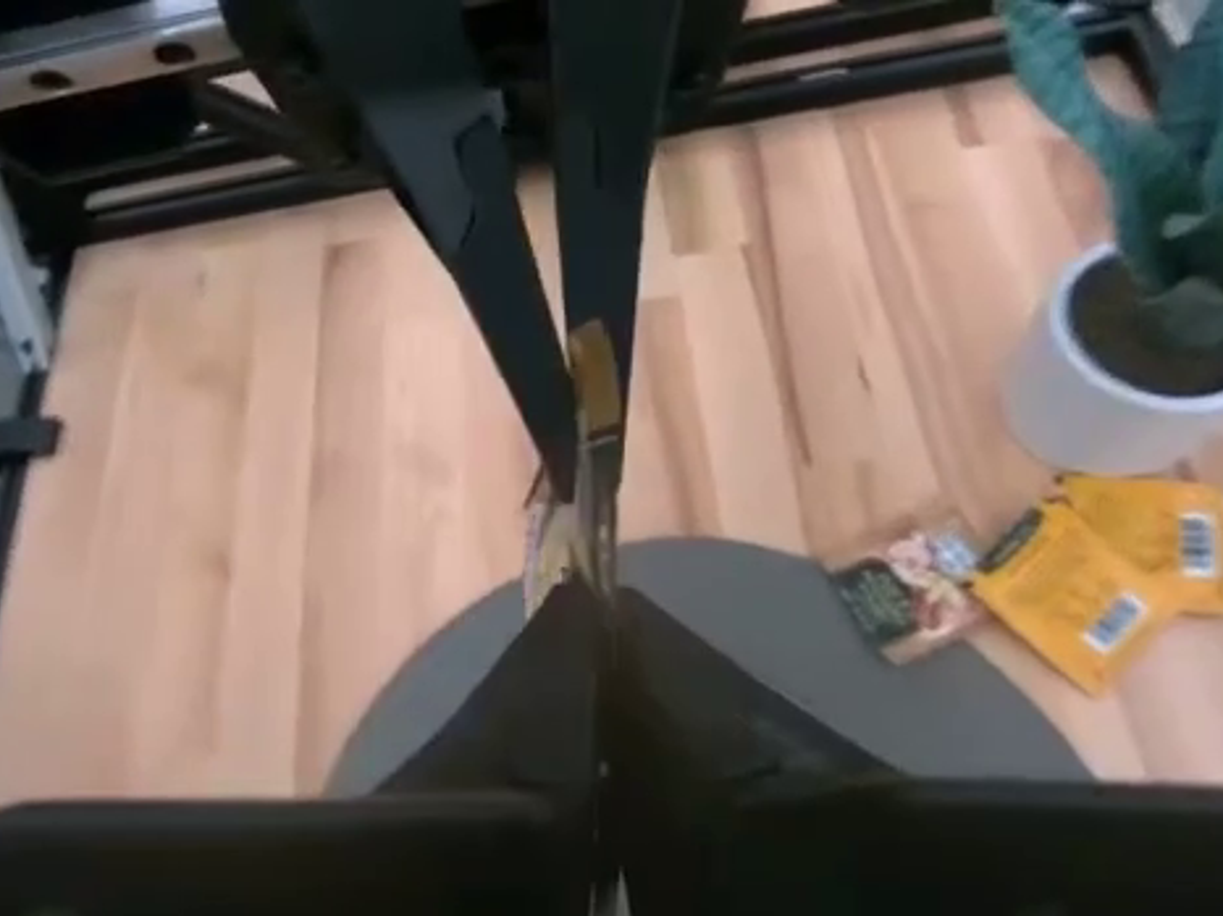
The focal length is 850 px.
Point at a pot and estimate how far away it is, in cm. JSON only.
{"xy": [1103, 429], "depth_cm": 39.0}
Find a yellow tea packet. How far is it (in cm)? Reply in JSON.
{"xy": [1079, 602], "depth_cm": 39.0}
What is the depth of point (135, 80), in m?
0.140
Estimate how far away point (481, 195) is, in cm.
11.6
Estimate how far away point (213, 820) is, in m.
0.034
